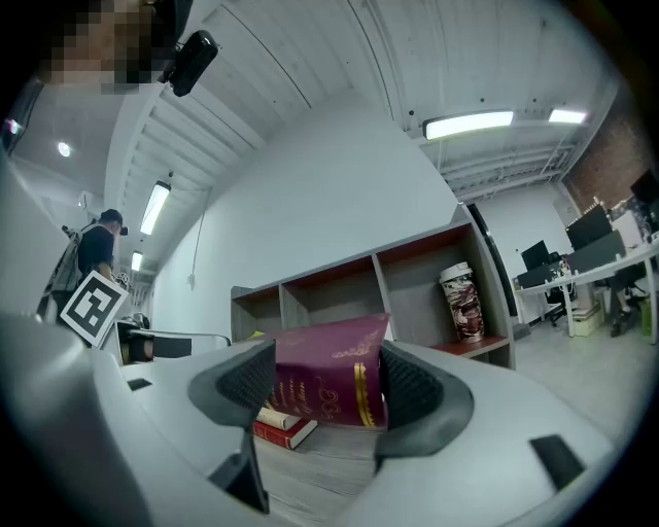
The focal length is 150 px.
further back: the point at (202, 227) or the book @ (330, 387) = the point at (202, 227)
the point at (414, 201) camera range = 0.50 metres
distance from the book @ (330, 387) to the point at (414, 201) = 0.60 metres
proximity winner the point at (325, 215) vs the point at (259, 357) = the point at (259, 357)
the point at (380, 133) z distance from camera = 0.65 metres
